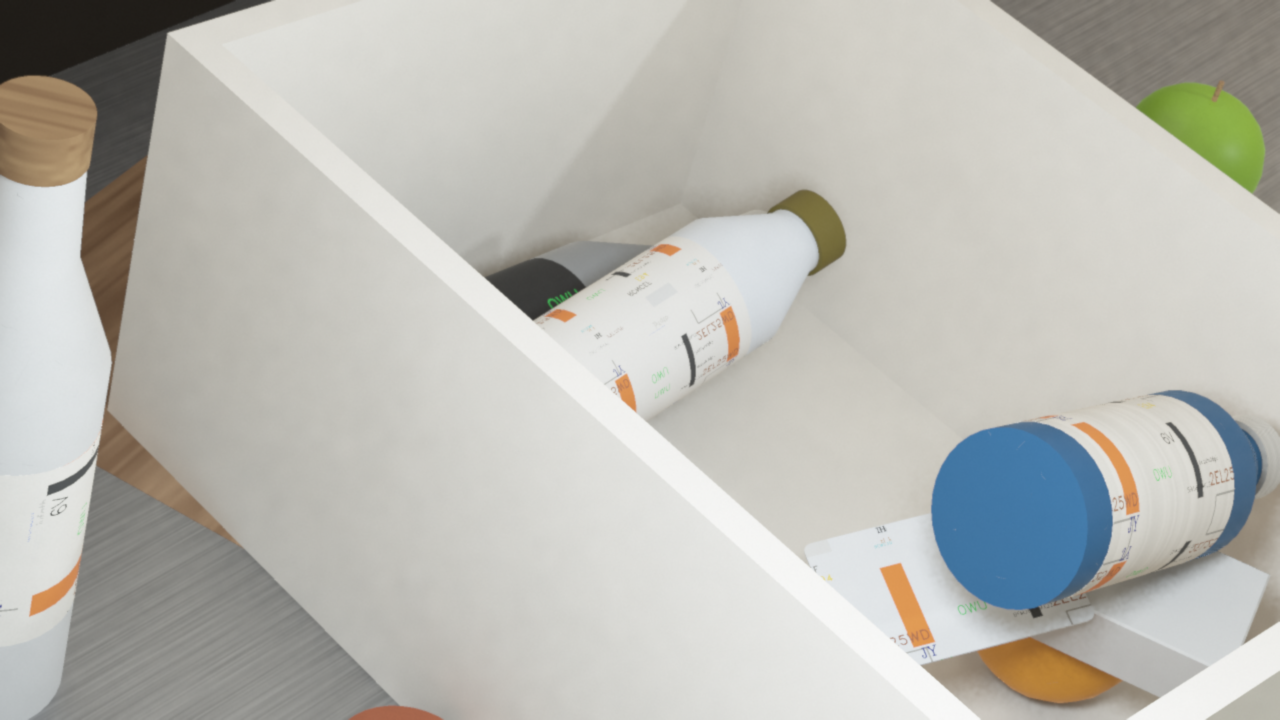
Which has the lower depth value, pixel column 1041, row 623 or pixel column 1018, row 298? pixel column 1041, row 623
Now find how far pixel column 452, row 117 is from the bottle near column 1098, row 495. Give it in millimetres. 318
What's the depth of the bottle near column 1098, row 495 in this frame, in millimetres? 932
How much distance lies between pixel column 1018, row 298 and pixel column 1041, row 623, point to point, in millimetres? 190
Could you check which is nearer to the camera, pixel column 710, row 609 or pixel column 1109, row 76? pixel column 710, row 609
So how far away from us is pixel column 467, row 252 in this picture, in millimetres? 1195
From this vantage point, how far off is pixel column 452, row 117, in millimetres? 1130
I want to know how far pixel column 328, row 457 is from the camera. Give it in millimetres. 1019
